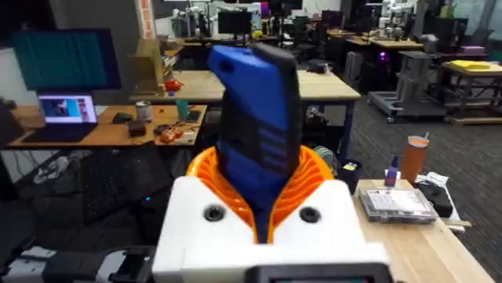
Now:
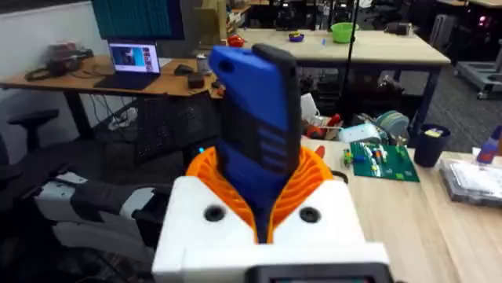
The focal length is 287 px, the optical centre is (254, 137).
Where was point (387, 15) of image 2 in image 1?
[307, 52]
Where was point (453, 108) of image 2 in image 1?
[370, 132]
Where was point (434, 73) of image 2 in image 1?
[350, 106]
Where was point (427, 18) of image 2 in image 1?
[340, 55]
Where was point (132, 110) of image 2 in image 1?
[63, 159]
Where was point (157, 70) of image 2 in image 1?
[94, 120]
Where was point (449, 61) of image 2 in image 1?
[359, 96]
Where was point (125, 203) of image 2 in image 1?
[100, 269]
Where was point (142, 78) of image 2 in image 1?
[78, 129]
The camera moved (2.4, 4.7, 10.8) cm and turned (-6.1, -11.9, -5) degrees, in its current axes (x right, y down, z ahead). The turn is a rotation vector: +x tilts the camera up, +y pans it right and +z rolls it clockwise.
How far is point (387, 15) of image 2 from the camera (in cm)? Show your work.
Match in image 1: (307, 52)
Lens distortion: small
Without the rotation = (307, 52) rotated by (6.1, 11.9, 5) degrees = (385, 19)
Disparity in y = 19 − 15 = 4 px, too small to triangulate
Depth ≈ 604.4 cm
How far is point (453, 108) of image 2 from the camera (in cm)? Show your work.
Match in image 1: (370, 132)
Lens distortion: small
Without the rotation = (370, 132) rotated by (6.1, 11.9, 5) degrees = (449, 113)
Disparity in y = 113 − 108 = 5 px, too small to triangulate
Depth ≈ 301.4 cm
